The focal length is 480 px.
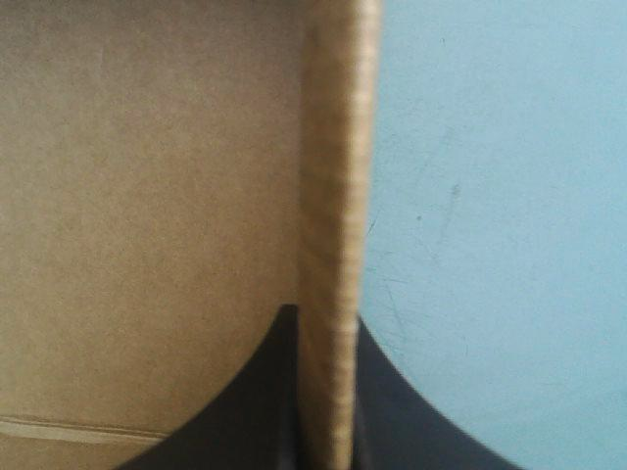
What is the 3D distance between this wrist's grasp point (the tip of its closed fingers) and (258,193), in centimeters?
5.3

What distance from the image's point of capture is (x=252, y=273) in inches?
6.24

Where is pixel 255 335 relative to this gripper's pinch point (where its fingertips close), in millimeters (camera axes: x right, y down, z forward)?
(-20, 9, 40)

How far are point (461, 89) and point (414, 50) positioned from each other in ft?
0.182

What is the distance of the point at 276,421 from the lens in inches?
2.80

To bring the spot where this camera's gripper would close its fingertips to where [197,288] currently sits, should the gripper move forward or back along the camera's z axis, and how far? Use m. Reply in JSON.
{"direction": "forward", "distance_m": 0.038}

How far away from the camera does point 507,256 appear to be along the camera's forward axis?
37.1 centimetres

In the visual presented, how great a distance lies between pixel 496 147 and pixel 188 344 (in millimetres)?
321

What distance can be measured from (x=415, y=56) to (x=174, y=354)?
13.89 inches

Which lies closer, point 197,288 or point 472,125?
point 197,288

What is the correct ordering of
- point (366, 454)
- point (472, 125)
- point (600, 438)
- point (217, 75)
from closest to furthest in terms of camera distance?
point (366, 454), point (217, 75), point (600, 438), point (472, 125)

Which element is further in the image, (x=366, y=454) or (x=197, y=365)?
(x=197, y=365)

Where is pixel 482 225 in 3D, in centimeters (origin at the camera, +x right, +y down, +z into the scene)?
(13.3, 1.0, 38.0)

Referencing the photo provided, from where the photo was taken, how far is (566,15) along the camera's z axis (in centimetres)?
43.9

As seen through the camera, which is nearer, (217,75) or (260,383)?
(260,383)

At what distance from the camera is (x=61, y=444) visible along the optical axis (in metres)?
0.171

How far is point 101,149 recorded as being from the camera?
15.5cm

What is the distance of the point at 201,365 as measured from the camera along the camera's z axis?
165mm

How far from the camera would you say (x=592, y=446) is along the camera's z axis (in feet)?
1.072

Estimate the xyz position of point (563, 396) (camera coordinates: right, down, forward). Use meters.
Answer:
(0.174, 0.127, 0.338)

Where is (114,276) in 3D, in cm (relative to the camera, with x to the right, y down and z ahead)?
(-6.6, 2.1, 16.2)

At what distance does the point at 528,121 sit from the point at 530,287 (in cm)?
14.0

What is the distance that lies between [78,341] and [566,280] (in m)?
0.333

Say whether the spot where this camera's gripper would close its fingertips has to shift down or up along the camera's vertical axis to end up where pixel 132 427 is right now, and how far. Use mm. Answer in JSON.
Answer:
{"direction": "down", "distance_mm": 43}

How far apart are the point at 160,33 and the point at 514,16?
0.390 meters

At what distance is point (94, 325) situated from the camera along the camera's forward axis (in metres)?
0.166

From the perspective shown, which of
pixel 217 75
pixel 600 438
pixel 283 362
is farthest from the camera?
pixel 600 438
